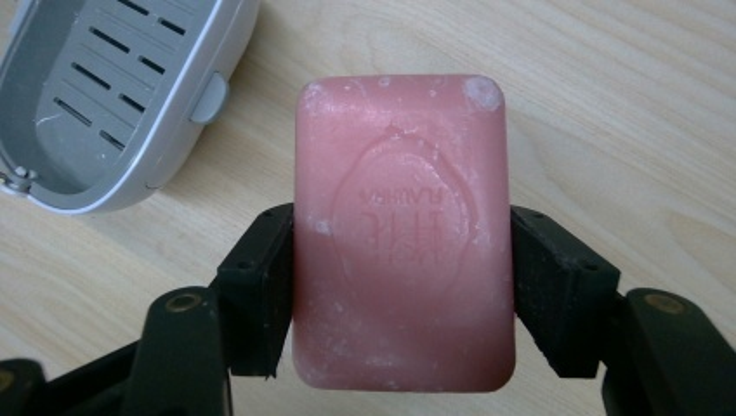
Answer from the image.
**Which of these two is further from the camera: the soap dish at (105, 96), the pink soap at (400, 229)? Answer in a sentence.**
The soap dish is further.

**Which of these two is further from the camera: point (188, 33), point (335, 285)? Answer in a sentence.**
Point (188, 33) is further.

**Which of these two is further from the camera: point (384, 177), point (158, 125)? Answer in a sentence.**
Point (158, 125) is further.

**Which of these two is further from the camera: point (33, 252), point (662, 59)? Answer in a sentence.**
Point (33, 252) is further.

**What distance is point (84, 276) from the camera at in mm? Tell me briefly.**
Around 189 millimetres.

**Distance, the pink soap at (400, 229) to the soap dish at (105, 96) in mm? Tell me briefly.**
About 141 millimetres, straight-line.

